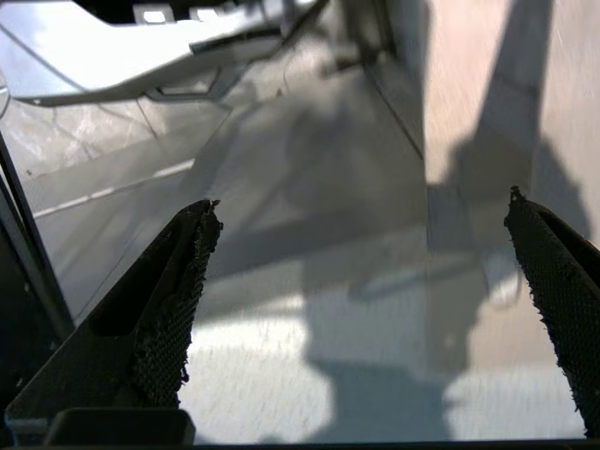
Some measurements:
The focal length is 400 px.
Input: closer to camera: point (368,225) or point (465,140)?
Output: point (465,140)
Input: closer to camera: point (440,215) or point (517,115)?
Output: point (517,115)
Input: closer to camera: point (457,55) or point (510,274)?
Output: point (457,55)
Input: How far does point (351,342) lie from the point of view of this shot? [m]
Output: 0.223 metres
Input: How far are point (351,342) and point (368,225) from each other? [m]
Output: 0.104 metres
